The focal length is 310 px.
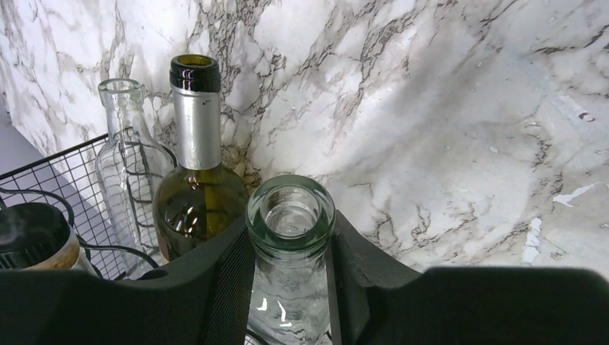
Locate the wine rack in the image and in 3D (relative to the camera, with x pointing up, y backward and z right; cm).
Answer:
(57, 176), at (-0.1, -50.9, -41.3)

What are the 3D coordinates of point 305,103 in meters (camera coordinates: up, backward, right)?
(0.050, -0.216, -0.001)

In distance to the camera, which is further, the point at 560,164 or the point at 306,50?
the point at 306,50

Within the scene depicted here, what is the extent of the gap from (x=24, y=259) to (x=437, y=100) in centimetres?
20.4

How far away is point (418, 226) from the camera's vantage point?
21.7cm

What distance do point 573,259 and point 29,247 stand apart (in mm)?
267

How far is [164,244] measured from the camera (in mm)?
237

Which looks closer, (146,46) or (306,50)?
(306,50)

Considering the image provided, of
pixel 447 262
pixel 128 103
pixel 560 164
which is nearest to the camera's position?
pixel 560 164

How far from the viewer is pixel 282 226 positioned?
0.127 meters

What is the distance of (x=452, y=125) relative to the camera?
0.175 m

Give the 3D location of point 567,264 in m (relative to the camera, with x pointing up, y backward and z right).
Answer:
(-0.052, -0.179, 0.152)

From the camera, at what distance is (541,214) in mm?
174

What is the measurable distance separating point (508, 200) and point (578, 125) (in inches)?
2.02

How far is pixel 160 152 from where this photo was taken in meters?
0.290

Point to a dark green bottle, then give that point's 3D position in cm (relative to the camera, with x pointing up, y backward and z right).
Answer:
(195, 194), at (-1.3, -21.5, -7.7)

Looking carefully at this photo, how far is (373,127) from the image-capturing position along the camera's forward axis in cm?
19.9

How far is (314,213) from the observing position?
127 mm

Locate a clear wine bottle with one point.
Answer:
[291, 215]

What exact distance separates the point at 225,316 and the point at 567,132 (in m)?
0.174
